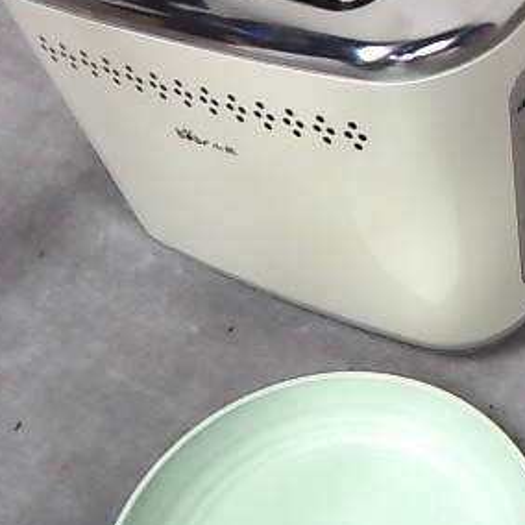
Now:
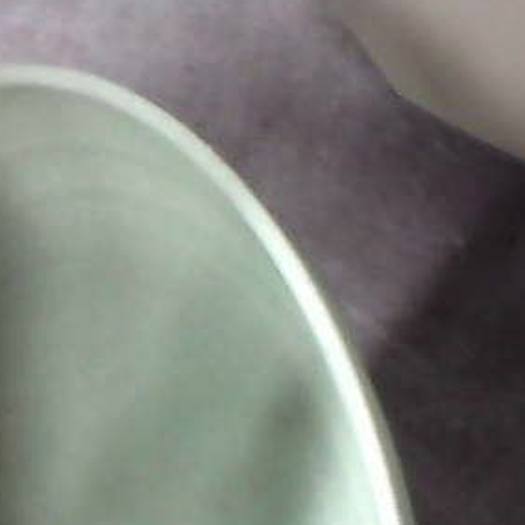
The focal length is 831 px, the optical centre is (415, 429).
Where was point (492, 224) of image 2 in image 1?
[215, 317]
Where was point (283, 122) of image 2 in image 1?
[54, 250]
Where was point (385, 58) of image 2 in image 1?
[143, 209]
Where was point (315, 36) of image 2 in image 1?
[79, 195]
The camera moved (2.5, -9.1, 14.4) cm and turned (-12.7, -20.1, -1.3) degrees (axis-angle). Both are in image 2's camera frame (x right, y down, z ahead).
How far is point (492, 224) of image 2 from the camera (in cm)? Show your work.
Match in image 1: (215, 317)
Lens distortion: small
Corrected for the turn = (215, 317) rotated by (12.7, 20.1, 1.3) degrees = (514, 122)
Shift in y = 122 - 224 = -102 px
Pixels from centre = 122 - 429 = -307 px
Depth = (focal length × move down - pixels from centre × move ahead) / shift = (831 × (-9.1) - (-307) × 14.4) / (-102) = (-7562.1 - (-4420.8)) / (-102) = -3141.3 / (-102) = 30.8 cm
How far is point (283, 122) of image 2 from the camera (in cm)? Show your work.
Match in image 1: (54, 250)
Lens distortion: small
Corrected for the turn = (54, 250) rotated by (12.7, 20.1, 1.3) degrees = (359, 62)
Shift in x = 359 - 283 = 76 px
Pixels from centre = 359 - 415 = -56 px
Depth = (focal length × move right - pixels from centre × move ahead) / shift = (831 × 2.5 - (-56) × 14.4) / 76 = (2077.5 - (-806.4)) / 76 = 2883.9 / 76 = 37.9 cm
